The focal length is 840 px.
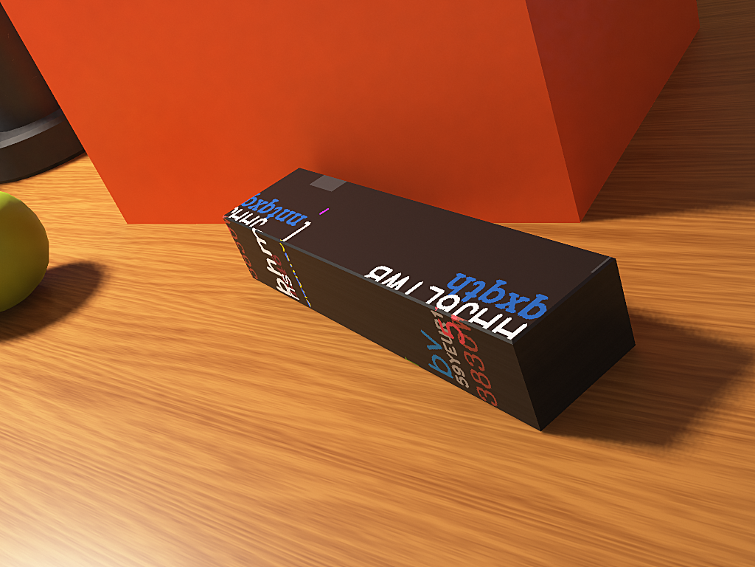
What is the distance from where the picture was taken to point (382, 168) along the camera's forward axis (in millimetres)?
387

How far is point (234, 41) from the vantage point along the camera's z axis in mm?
386

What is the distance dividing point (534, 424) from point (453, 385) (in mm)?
40

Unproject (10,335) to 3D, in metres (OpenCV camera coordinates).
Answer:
(-0.196, 0.028, 0.449)

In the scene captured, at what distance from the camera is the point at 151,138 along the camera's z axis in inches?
18.14

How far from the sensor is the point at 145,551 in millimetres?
275

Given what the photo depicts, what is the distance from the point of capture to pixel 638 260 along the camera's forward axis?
1.030ft

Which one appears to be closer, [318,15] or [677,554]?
[677,554]

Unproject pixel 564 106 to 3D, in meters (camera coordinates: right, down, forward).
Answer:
(0.074, -0.070, 0.332)

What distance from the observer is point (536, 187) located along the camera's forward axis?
1.148 feet

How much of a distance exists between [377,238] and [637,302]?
9.7 cm

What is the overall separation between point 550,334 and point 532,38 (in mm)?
122

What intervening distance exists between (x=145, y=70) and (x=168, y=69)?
17 mm

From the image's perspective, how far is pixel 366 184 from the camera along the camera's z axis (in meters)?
0.40

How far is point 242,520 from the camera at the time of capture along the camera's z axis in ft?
0.89

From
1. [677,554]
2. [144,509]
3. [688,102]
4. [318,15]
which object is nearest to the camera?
[677,554]

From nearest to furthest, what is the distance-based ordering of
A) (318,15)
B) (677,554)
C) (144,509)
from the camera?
(677,554), (144,509), (318,15)

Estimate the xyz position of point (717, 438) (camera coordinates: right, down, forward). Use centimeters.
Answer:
(9.5, 4.3, 23.4)

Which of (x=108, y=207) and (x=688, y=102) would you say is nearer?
(x=688, y=102)

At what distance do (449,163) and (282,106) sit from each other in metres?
0.09

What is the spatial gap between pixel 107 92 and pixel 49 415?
18.4 cm

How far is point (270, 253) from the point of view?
0.36 metres

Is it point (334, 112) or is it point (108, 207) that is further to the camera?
point (108, 207)
